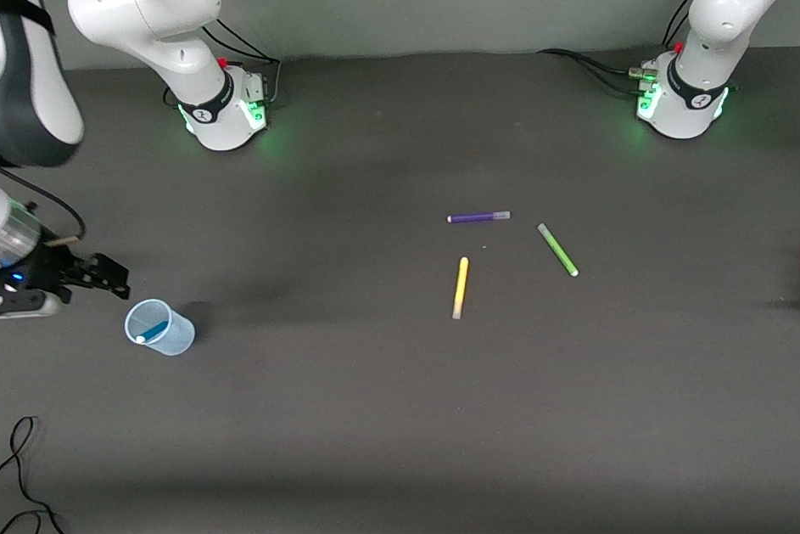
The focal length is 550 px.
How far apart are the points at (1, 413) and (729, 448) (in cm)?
137.6
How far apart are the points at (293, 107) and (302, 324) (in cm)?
54.4
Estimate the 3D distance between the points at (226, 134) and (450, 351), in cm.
69.9
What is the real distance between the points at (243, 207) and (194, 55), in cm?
30.7
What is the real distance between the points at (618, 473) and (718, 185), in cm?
65.1
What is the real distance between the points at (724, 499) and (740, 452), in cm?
8.9
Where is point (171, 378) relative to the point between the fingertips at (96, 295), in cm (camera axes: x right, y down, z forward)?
-1.1, 15.6, 25.6
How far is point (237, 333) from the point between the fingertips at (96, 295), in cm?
31.2
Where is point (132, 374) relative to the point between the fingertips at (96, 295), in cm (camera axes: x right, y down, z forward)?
-9.1, 15.0, 26.3
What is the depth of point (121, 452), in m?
1.032
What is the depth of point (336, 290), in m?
1.134
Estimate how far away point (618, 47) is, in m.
1.321
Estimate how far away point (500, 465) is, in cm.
100.3
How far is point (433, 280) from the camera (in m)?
1.134
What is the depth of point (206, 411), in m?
1.051
